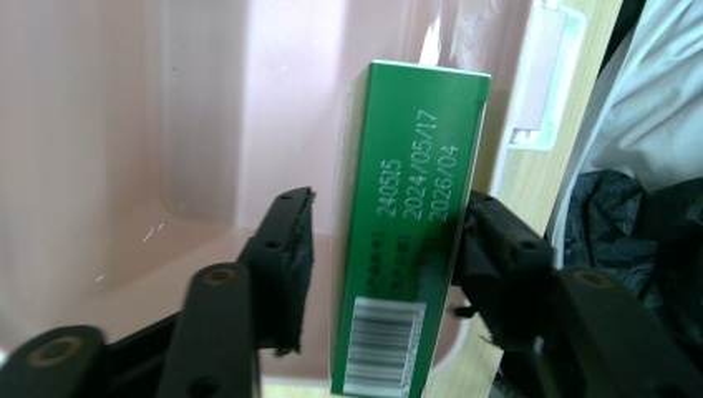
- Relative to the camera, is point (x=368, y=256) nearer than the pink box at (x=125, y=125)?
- yes
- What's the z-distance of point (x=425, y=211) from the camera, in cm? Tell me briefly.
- The camera is separated from point (x=425, y=211) by 8.3 cm.
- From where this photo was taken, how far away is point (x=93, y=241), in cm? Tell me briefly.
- The distance from the camera to point (x=93, y=241) is 16.9 cm.
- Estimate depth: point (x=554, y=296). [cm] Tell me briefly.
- The depth of point (x=554, y=296) is 6.7 cm.
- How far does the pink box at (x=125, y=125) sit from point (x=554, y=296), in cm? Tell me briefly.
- A string stretched from point (x=554, y=296) to the pink box at (x=125, y=125) would measure 21.9 cm.
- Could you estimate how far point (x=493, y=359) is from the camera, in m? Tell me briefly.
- The z-distance from the camera to point (x=493, y=359) is 0.281 m.
